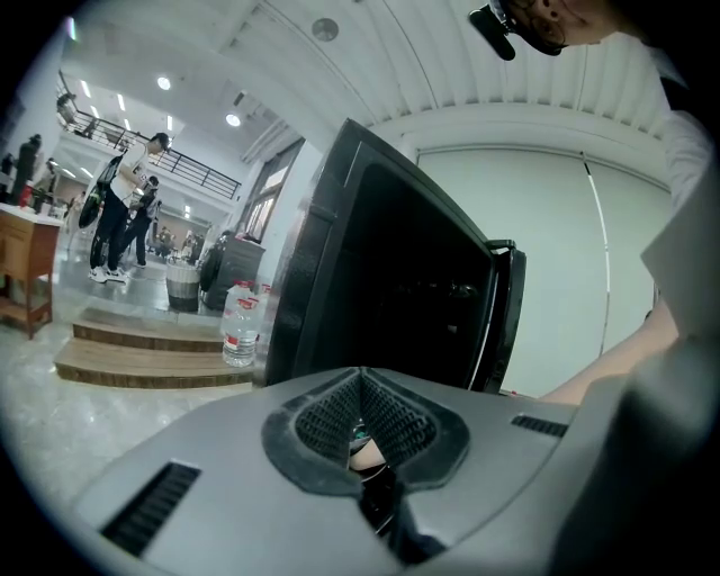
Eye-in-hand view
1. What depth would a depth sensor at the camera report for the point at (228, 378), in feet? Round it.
3 ft
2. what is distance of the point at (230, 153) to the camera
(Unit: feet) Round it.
16 ft
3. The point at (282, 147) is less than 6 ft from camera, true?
no
